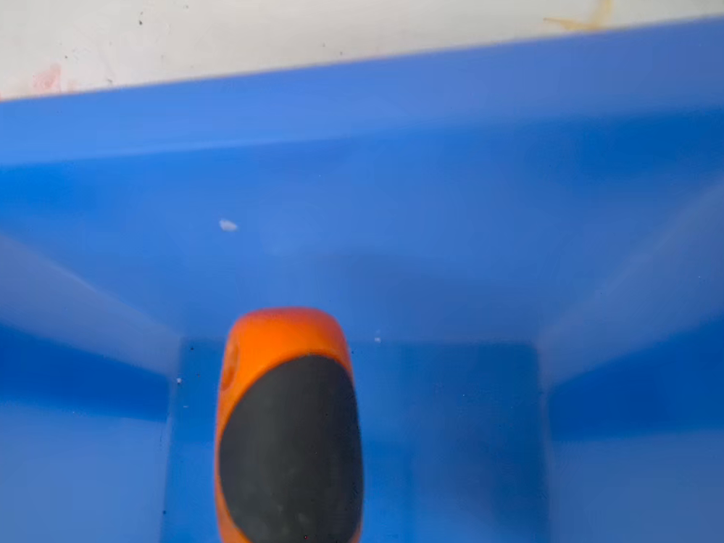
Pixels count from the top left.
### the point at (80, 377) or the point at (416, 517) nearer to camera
The closer one is the point at (80, 377).

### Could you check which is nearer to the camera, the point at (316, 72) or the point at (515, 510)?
The point at (316, 72), I think.

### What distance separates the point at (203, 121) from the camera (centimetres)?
About 7.1 centimetres.

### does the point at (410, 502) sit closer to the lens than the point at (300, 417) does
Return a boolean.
false

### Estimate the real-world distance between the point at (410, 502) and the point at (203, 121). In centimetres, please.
The distance is about 12.6 centimetres.

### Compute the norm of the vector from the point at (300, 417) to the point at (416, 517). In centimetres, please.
Roughly 9.9 centimetres in a straight line.

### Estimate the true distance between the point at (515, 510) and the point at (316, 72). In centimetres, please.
Around 13.3 centimetres, point to point.

